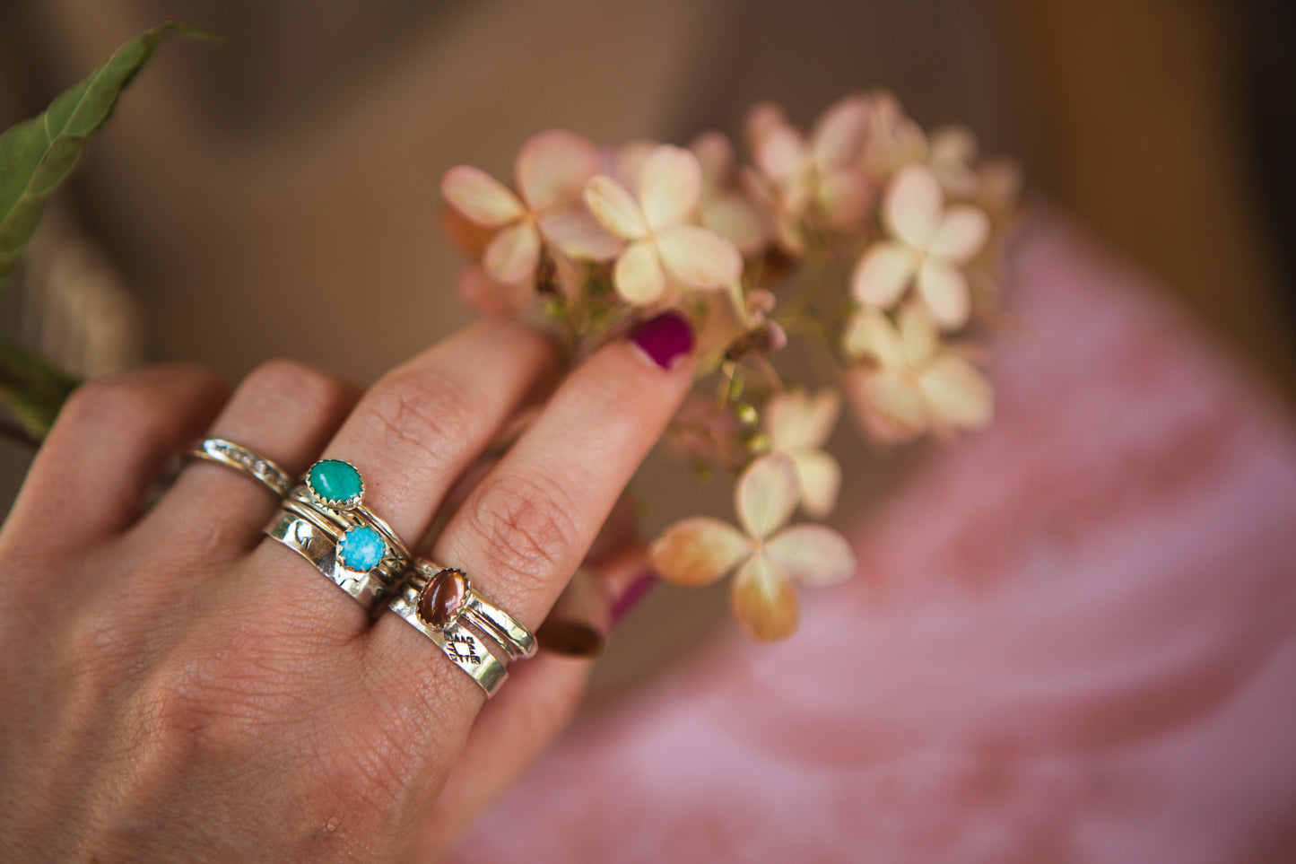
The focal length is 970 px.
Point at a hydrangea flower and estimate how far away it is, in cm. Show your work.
Location: (759, 549)
Endpoints: (652, 549), (854, 554)
Size in the image = √((854 - 652)² + (554 - 549)²) = 202 px
Physical size ≈ 2.9 cm
Depth = focal length × physical size / size in the image = 970 × 2.9 / 202 = 13.9 cm
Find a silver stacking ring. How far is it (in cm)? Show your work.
Location: (343, 534)
Endpoints: (300, 483), (390, 594)
Size in the image = √((390 - 300)² + (594 - 483)²) = 143 px
Physical size ≈ 1.9 cm
Depth = focal length × physical size / size in the image = 970 × 1.9 / 143 = 12.9 cm
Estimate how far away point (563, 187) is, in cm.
13.0
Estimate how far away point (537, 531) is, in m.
0.130
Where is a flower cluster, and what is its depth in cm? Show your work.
Location: (757, 287)
Endpoints: (446, 174), (990, 396)
Size in the image = √((990 - 446)² + (396 - 174)²) = 588 px
Physical size ≈ 8.8 cm
Depth = focal length × physical size / size in the image = 970 × 8.8 / 588 = 14.5 cm
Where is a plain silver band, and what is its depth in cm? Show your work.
Location: (326, 557)
Endpoints: (275, 515), (387, 601)
Size in the image = √((387 - 275)² + (601 - 515)²) = 141 px
Physical size ≈ 1.8 cm
Depth = focal length × physical size / size in the image = 970 × 1.8 / 141 = 12.4 cm
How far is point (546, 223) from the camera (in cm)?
12.9
